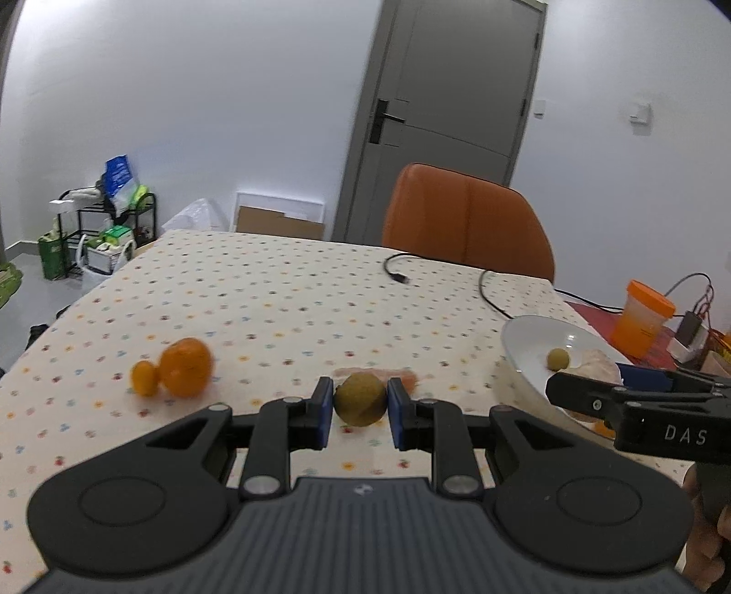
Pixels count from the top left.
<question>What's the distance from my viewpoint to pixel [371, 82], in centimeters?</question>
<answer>138.5 centimeters</answer>
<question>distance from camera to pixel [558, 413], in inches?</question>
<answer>8.9 inches</answer>
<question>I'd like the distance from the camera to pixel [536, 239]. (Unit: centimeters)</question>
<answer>73.8 centimeters</answer>
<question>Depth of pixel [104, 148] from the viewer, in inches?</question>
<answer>52.9 inches</answer>
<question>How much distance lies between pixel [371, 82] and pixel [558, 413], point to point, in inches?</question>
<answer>64.5 inches</answer>
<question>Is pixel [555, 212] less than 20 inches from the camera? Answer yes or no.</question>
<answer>No</answer>
